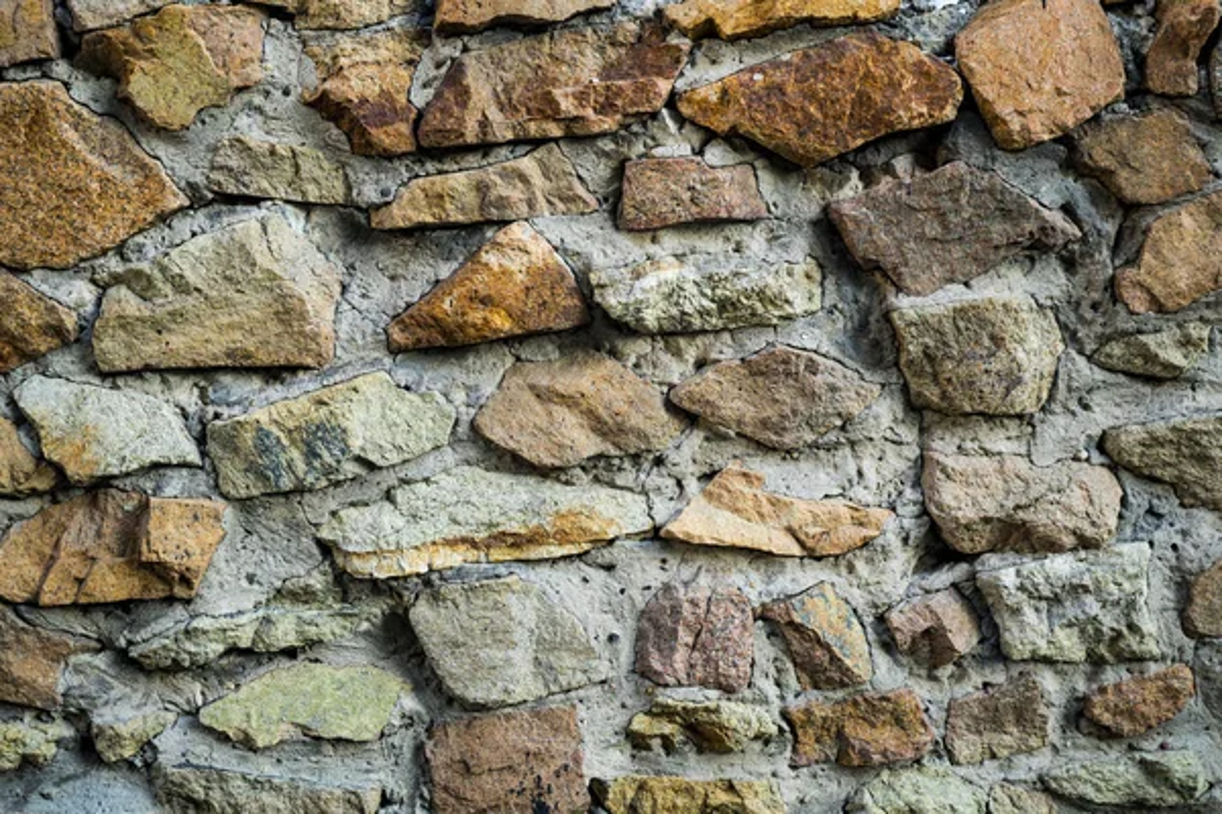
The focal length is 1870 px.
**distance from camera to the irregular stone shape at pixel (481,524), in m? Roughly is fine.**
about 1.92m

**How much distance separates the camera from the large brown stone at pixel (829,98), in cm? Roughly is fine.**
about 192cm

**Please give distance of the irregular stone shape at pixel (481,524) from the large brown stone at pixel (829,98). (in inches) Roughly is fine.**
about 22in

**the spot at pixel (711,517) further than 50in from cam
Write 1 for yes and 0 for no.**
1

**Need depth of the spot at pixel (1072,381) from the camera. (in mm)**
about 1968mm

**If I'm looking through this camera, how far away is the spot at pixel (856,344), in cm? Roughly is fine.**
about 197cm

